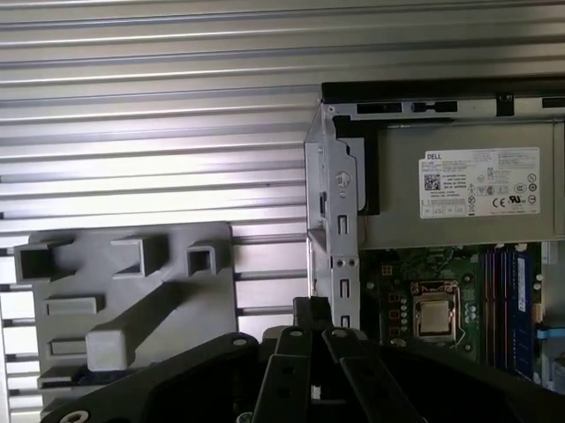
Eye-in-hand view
Input: Is it point (100,206) or point (537,200) that's closer to the camera?
Output: point (537,200)
Input: The processor socket near (434,318) is how far from the camera? A rough figure will do. Don't use digits.
Output: three hundred sixty-five millimetres
Input: how far away is point (356,362) from the camera in this shot
A rough figure will do. Don't use digits.
Output: ninety-seven millimetres
Input: Length of the straight line joining point (356,362) and the processor socket near (434,318)? A rough figure will do. Don't use digits.
Output: three hundred ten millimetres
Input: Find the distance between point (106,314) and point (219,63). A rough figure will do. Don't use digits.
Output: two hundred ninety-four millimetres
Input: Calculate the distance from point (100,206) to point (70,320). A rough figure will do. Don't use digits.
Output: one hundred twenty-seven millimetres
